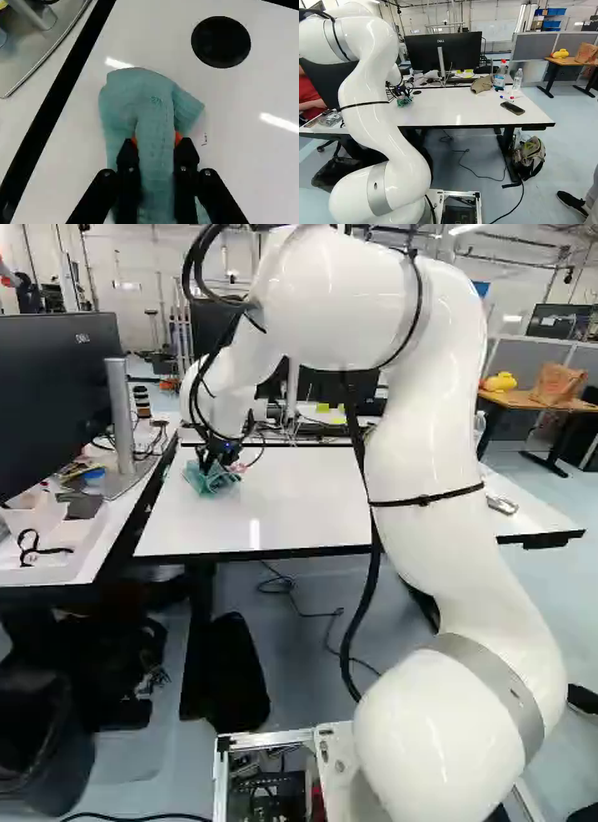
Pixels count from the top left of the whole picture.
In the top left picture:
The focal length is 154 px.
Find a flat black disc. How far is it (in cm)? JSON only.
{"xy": [220, 43], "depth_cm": 23.3}
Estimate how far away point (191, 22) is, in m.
0.24
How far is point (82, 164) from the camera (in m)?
0.20
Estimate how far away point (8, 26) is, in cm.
31.1
